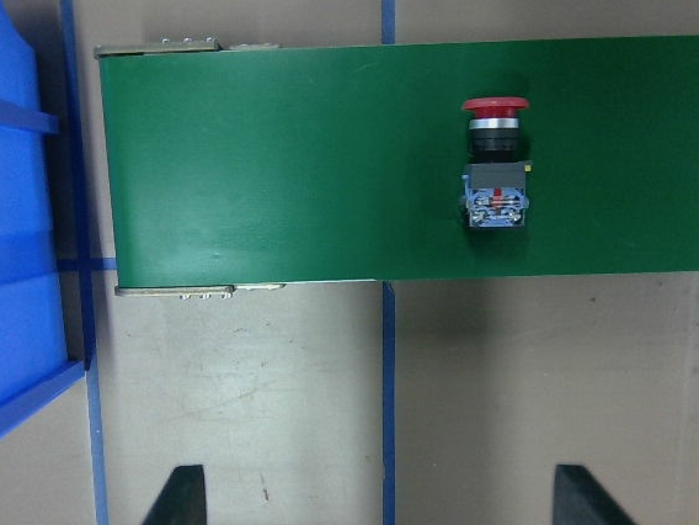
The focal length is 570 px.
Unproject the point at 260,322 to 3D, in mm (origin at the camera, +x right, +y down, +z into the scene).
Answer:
(-71, 48, 455)

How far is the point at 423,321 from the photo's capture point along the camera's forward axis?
0.455 metres

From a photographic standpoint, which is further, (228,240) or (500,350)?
(500,350)

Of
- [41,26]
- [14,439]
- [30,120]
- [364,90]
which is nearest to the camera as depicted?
[364,90]

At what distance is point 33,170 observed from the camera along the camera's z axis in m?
0.411

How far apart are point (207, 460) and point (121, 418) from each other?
0.257ft

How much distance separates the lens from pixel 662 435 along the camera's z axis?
467 mm

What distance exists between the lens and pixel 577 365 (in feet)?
1.508

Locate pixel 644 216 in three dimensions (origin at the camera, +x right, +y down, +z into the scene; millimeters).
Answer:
(192, -30, 375)

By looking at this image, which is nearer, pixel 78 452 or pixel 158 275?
pixel 158 275

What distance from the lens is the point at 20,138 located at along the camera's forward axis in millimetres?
395

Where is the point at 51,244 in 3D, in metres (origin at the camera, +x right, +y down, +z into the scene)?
(-0.230, -0.014, 0.436)

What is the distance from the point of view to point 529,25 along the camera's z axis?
0.429m

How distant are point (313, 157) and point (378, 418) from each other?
0.726 ft

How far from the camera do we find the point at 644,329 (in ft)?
1.498

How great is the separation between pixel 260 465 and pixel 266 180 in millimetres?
242

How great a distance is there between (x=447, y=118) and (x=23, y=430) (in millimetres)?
415

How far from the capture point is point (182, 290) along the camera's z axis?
1.244 ft

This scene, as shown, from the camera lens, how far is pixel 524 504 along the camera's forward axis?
0.473 meters

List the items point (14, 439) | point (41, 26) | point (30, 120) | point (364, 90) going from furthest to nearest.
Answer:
point (14, 439), point (41, 26), point (30, 120), point (364, 90)

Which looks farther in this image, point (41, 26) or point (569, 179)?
point (41, 26)

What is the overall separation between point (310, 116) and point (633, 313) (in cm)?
29.6

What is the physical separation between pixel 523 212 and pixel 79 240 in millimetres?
333
